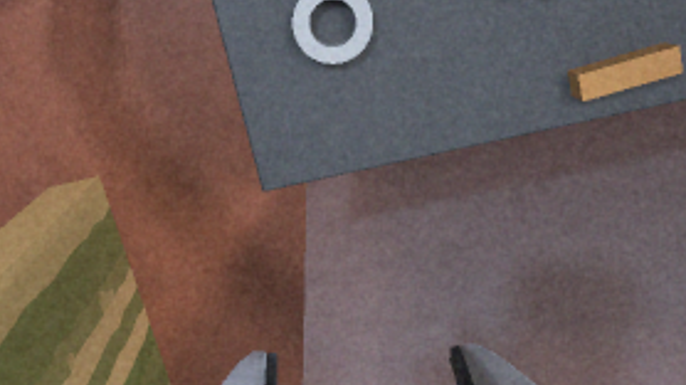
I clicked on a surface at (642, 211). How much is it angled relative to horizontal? around 90 degrees
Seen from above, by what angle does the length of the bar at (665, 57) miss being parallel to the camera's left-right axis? around 16 degrees
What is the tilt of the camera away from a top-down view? around 19 degrees
